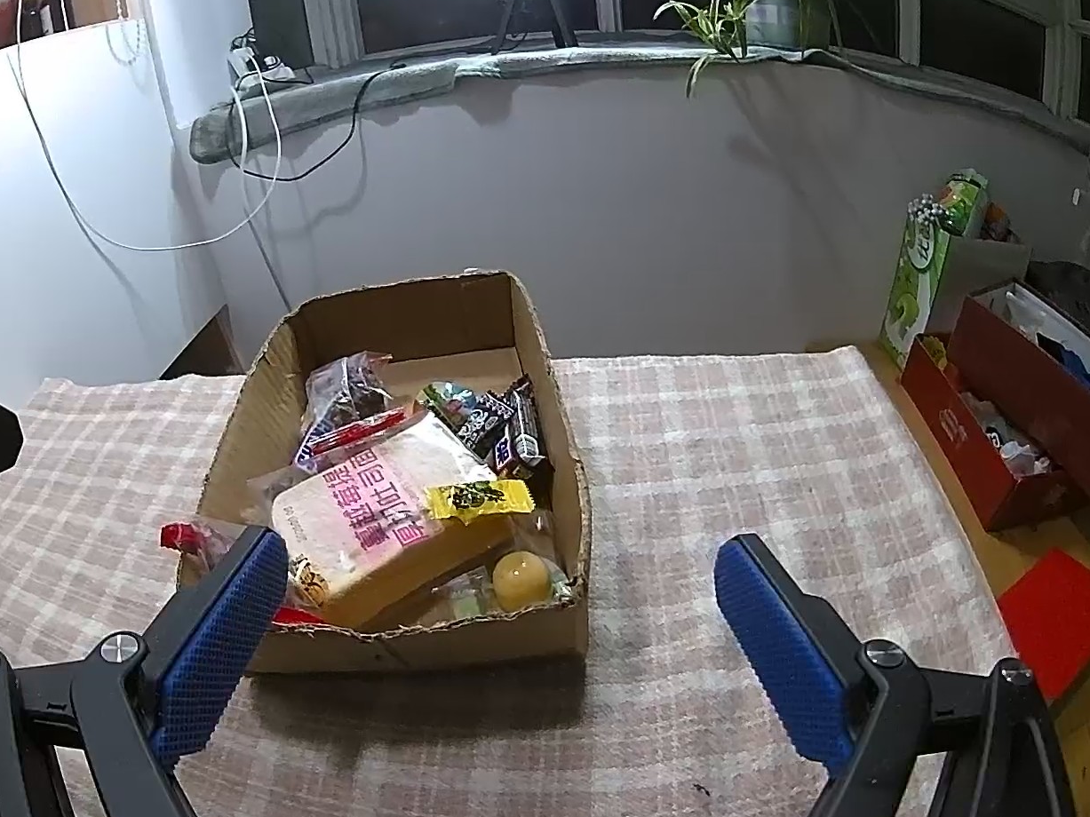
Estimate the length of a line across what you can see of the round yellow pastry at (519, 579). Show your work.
Actual span: about 2.5 cm
Opposite edges: (493, 589), (547, 569)
Apparent span = sqrt((547 - 493)^2 + (589 - 569)^2) = 58 px
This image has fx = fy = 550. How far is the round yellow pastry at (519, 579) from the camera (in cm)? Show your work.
Depth = focal length * actual span / apparent span = 550 * 2.5 / 58 = 23.7 cm
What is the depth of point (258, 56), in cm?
76.5
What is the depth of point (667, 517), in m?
0.265
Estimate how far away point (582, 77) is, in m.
0.591
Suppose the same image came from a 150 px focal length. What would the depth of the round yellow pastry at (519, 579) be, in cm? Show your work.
Depth = focal length * actual span / apparent span = 150 * 2.5 / 58 = 6.5 cm
